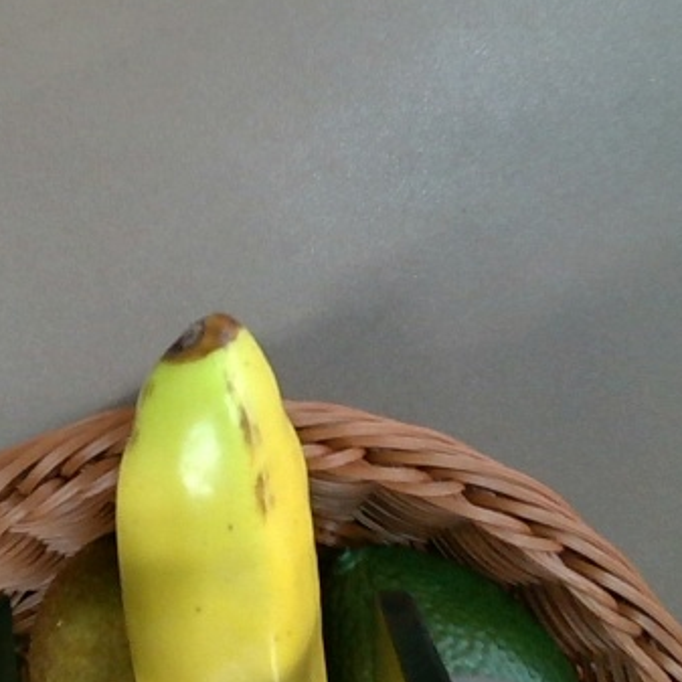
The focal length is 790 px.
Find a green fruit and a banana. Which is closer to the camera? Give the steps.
Green fruit: at (484, 630), depth ≈ 18.3 cm
Banana: at (213, 502), depth ≈ 13.6 cm
Comparison: 13.6 < 18.3
Answer: banana
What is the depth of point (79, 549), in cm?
19.9
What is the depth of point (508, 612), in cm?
18.8
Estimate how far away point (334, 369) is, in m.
0.243
